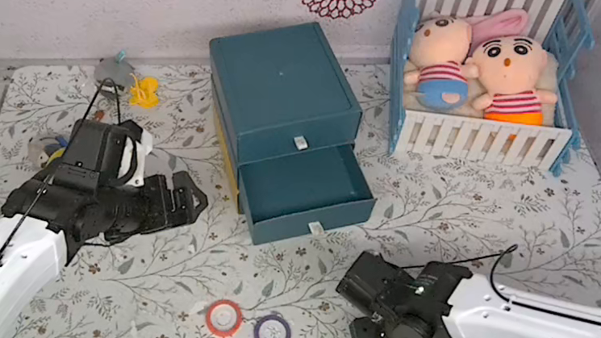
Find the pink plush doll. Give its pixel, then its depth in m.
(440, 45), 1.073 m
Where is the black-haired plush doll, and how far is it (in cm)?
(506, 59), 103.1 cm
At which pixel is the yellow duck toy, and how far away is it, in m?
(144, 93), 1.170 m
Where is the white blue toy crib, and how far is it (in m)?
(557, 14), 1.134 m
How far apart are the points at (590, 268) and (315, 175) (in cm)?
46.0
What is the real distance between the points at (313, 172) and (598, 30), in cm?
62.6
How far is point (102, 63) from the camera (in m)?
1.145
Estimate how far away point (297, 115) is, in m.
0.865
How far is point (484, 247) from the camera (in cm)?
97.8
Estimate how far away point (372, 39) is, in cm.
125.9
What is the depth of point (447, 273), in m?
0.629
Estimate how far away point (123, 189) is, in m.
0.714
